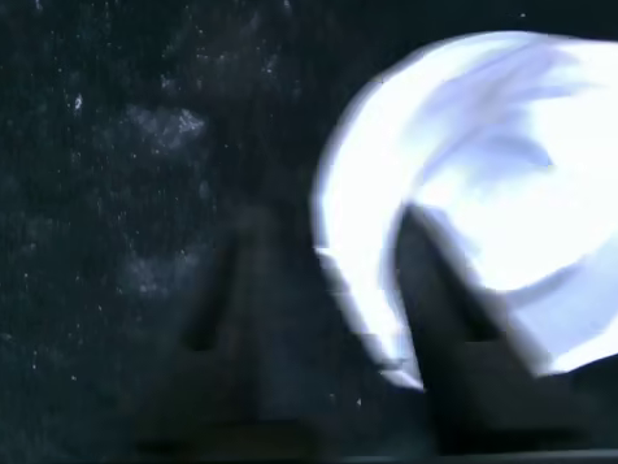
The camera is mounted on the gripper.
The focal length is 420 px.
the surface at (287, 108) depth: 5 in.
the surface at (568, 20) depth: 5 in.
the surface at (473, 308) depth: 3 in.
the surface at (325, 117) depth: 5 in.
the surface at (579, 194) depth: 5 in.
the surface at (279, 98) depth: 5 in.
